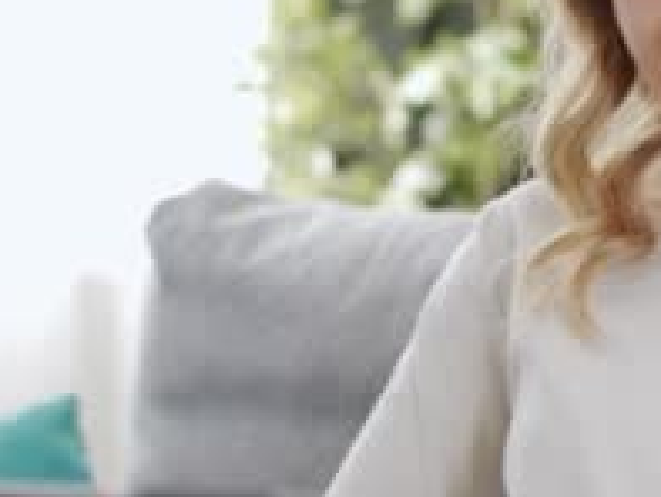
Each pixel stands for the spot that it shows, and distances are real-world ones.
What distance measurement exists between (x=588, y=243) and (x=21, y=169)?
5.85 feet

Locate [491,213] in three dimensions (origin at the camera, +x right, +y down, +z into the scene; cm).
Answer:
(12, -3, 168)

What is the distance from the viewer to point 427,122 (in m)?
3.59

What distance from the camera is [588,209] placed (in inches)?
62.9

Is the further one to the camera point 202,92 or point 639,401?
point 202,92

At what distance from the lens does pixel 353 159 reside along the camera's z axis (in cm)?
372

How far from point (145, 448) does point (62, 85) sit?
1.03m

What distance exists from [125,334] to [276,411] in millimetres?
1168

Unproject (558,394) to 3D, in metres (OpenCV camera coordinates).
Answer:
(0.15, 0.10, 1.53)

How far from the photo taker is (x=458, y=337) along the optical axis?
5.37ft

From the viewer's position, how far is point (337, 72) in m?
3.50

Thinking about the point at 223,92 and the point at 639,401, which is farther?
the point at 223,92

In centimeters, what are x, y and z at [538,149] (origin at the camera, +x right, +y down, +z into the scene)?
(15, -7, 165)

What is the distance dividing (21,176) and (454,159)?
2.18 feet

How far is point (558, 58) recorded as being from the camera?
5.70 feet

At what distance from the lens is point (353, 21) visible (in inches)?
139

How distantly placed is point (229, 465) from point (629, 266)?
2.50ft

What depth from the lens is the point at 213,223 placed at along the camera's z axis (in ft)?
7.77

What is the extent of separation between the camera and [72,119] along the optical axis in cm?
329

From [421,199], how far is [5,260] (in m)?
0.67
